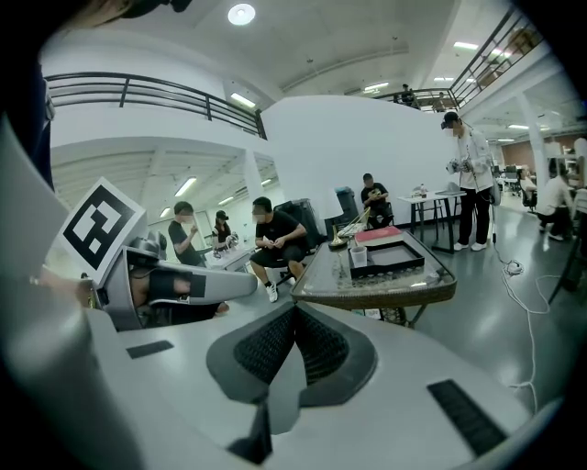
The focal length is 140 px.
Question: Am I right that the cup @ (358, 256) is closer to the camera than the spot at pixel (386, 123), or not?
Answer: Yep

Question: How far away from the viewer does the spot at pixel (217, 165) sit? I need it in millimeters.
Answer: 3136 millimeters

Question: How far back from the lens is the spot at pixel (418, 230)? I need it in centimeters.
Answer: 213.9 centimeters

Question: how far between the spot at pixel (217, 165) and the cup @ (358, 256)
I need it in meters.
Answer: 3.921 meters

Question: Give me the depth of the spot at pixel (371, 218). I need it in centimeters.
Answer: 226.6 centimeters

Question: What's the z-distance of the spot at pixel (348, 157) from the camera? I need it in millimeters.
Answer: 2565 millimeters

